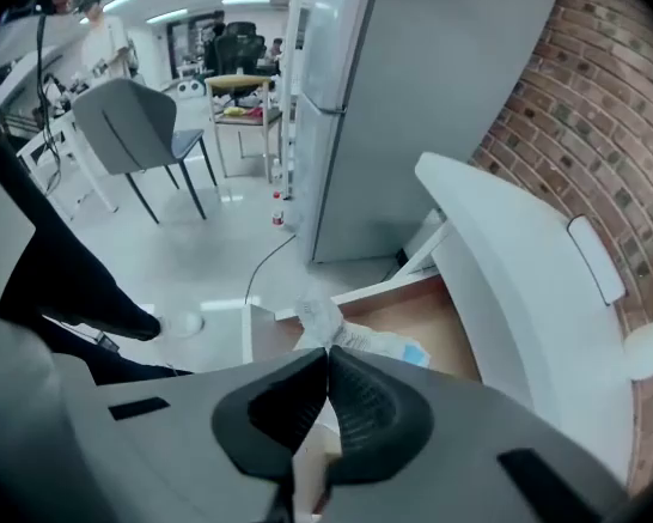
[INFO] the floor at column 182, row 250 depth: 36.1 in.
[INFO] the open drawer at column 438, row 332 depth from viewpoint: 11.2 in.
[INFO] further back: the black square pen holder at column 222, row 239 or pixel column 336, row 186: No black square pen holder in view.
